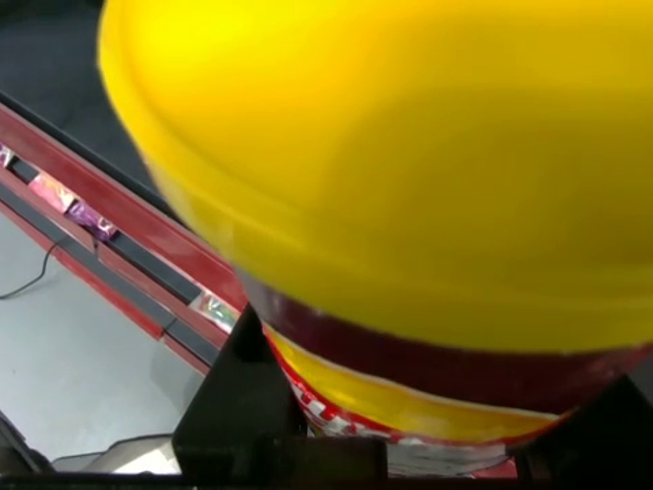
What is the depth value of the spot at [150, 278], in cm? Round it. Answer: 80 cm
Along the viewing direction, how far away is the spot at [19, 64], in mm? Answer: 445 mm
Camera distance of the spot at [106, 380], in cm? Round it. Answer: 122 cm
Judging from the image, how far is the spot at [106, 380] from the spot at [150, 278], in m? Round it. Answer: 0.58 m
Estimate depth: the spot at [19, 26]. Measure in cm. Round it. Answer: 48 cm
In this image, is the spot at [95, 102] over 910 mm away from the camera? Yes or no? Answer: no
